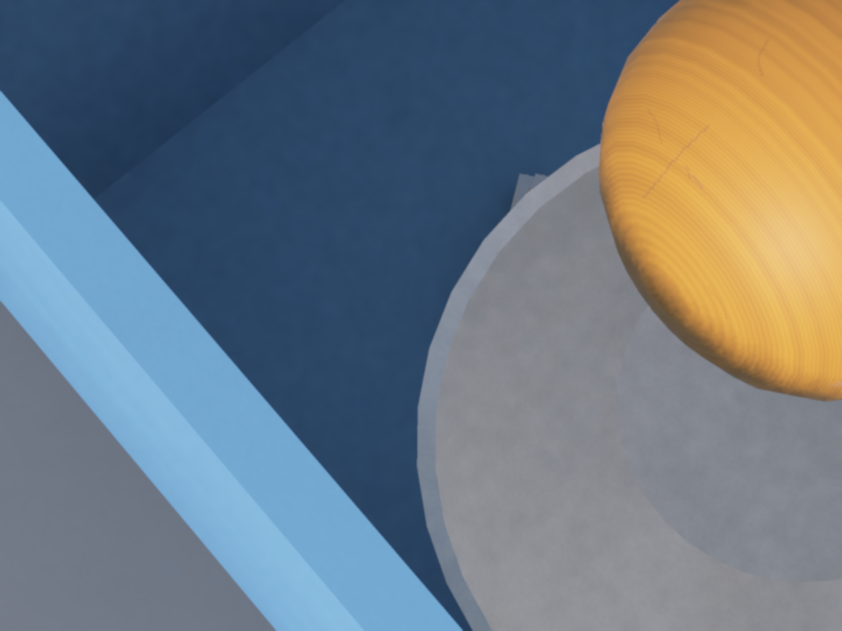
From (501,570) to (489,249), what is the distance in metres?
0.06

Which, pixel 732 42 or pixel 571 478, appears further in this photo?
pixel 571 478

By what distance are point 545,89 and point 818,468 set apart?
144 millimetres

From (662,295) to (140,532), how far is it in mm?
209

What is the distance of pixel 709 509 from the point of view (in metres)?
0.43

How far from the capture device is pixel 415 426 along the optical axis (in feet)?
1.72

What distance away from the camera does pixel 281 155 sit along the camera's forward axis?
539 mm

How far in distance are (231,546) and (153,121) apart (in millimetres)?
129

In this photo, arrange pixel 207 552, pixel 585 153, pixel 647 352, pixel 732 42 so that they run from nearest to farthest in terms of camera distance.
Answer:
pixel 732 42, pixel 585 153, pixel 647 352, pixel 207 552

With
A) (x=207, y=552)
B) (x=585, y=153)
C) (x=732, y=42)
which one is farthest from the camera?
(x=207, y=552)

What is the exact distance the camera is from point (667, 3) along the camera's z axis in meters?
0.55

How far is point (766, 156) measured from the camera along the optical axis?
0.32 metres

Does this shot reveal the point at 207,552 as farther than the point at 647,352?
Yes

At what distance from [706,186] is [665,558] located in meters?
0.12

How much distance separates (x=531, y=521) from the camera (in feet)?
1.39

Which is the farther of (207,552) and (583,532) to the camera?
(207,552)

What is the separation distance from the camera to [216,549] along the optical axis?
0.49m

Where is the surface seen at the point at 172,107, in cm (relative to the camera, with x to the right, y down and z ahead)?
(-5.2, -4.3, 52.7)

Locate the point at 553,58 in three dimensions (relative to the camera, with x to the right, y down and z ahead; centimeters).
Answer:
(2.9, -5.5, 54.4)

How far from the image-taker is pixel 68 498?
523mm

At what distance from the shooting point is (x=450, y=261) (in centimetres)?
53.2

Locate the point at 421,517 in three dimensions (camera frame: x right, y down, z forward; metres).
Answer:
(0.000, 0.041, 0.518)

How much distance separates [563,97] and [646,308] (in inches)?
4.92
